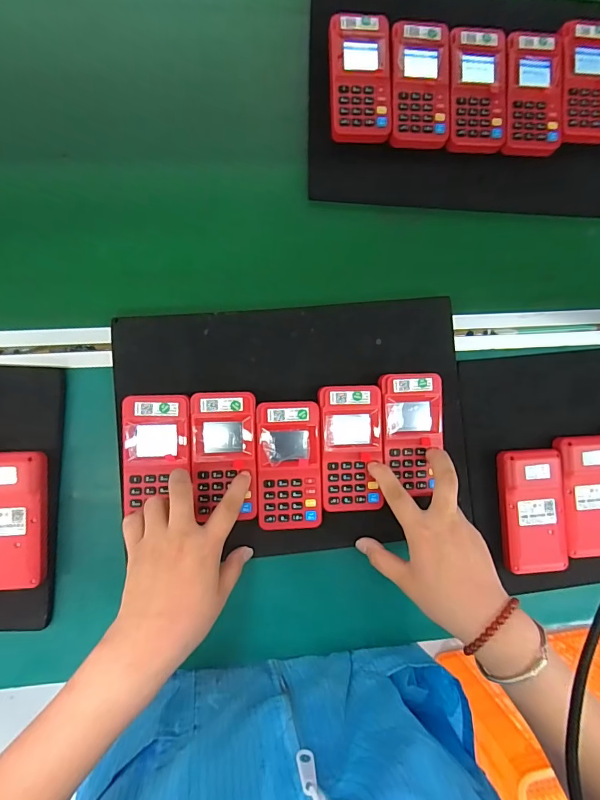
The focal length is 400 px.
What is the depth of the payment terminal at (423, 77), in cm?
42.0
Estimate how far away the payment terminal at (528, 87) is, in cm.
43.2
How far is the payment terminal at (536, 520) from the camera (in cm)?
41.4
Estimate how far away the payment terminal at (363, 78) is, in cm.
41.6
